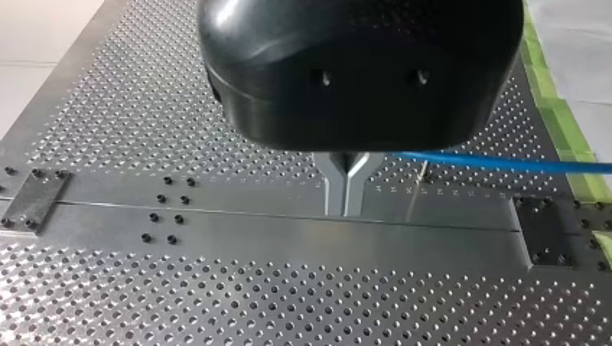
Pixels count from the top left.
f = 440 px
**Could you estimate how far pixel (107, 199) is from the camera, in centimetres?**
The depth is 55.6 centimetres.

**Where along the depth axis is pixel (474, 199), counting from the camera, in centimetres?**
Pixel (474, 199) sits about 56.7 centimetres away.

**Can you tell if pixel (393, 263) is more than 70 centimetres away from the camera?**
no

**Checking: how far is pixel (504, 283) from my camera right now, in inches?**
19.3 inches or so.

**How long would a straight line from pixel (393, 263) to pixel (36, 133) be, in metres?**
About 0.531 metres, straight-line.

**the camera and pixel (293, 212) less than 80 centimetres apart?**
yes

